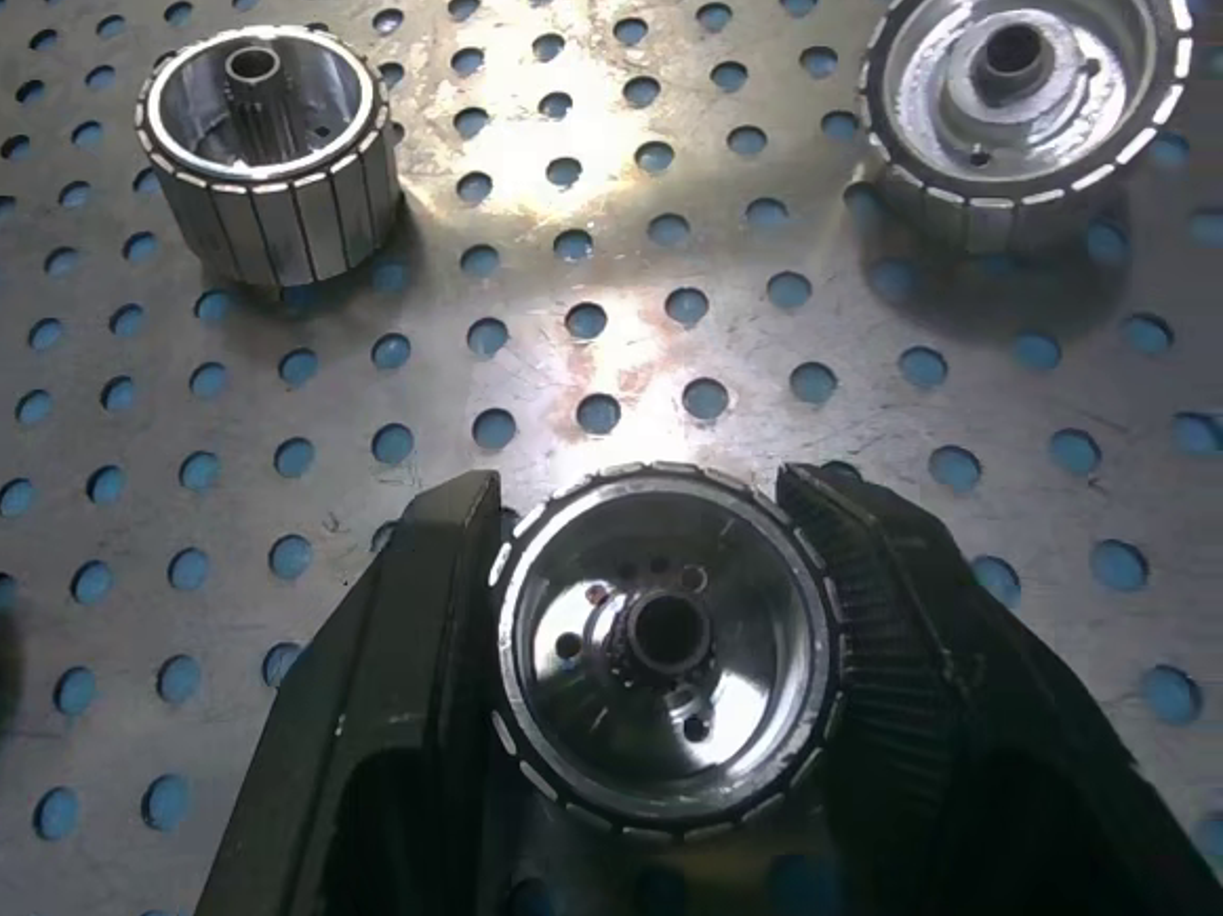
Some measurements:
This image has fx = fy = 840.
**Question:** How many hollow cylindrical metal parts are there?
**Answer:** Three.

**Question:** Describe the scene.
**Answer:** A dark two-jaw gripper is positioned around a round, hollow metal part with a central tube. Two similar parts stand farther back, one on the left and one on the right. They all sit on a shiny surface with rows of holes that look blue inside.

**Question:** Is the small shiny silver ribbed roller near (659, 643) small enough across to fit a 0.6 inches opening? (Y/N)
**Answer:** N

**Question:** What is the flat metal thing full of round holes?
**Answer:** It is a perforated metal sheet that serves as the work surface.

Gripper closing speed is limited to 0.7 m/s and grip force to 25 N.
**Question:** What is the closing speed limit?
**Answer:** 0.7 m/s.

